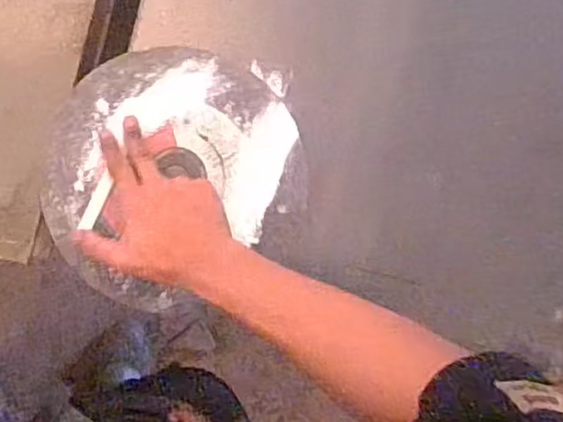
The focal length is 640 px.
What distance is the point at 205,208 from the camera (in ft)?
1.757

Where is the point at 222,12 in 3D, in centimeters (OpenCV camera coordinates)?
(-6.1, -20.3, 64.0)

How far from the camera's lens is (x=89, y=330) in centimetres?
57.0

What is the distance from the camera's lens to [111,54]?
0.600 metres

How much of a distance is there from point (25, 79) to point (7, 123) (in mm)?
46

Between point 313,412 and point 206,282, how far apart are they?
12.8 centimetres

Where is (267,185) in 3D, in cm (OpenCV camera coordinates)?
(-1.6, -2.6, 63.6)

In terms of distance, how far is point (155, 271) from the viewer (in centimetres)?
52.8

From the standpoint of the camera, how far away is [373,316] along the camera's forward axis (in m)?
0.494

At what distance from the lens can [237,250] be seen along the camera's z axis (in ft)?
1.734

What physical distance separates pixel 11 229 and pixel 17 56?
168 millimetres

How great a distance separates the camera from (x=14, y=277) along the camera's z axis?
0.566 meters

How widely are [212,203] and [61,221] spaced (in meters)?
0.152

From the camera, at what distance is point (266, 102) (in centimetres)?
63.7

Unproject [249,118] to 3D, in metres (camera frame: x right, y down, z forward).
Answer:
(-0.034, -0.092, 0.633)

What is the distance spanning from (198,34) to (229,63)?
4.3 cm

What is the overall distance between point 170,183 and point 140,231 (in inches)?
1.93

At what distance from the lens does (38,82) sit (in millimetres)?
579
